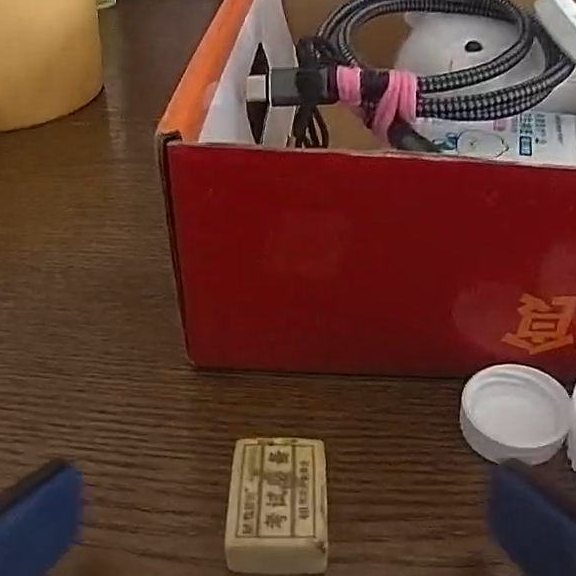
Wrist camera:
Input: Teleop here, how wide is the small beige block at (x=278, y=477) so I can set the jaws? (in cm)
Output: Around 2.1 cm.
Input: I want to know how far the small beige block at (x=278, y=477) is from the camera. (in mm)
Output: Around 166 mm.
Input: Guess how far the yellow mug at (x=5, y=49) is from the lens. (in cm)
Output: Around 31.8 cm.
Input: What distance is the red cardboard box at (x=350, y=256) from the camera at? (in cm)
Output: Around 18.0 cm.
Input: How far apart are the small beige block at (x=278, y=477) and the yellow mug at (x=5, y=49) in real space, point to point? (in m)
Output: Around 0.252 m.
